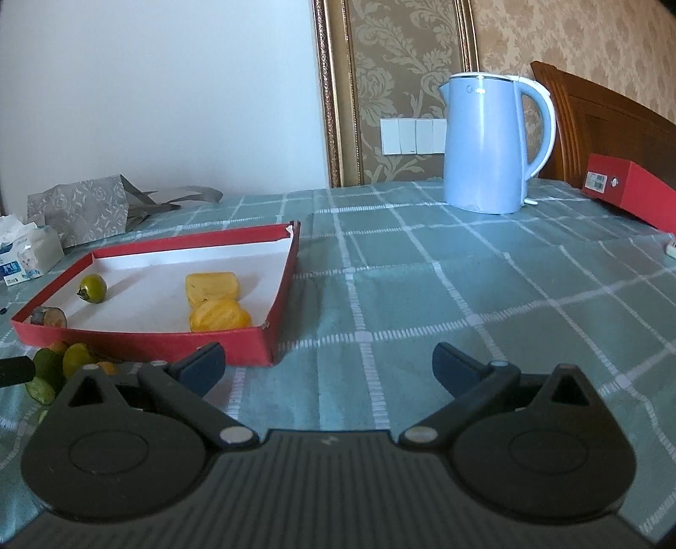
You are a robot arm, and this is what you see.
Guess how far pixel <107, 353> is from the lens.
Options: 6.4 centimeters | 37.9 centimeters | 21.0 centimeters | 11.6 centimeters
21.0 centimeters

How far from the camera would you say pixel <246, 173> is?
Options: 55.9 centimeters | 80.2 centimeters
80.2 centimeters

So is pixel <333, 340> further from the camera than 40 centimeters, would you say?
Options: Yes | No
No

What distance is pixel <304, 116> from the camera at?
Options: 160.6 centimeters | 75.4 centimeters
75.4 centimeters

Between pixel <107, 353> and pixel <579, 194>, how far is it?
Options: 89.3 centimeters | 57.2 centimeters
89.3 centimeters

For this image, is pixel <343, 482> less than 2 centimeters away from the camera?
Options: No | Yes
No

